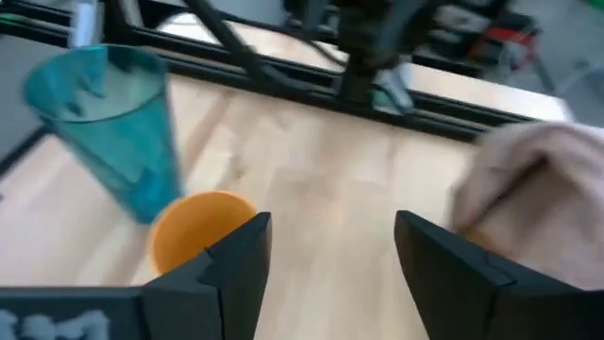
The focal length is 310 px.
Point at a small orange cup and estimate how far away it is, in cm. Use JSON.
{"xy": [193, 227], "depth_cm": 22.5}
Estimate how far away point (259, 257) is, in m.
0.085
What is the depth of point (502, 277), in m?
0.061
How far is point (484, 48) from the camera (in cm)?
218.5
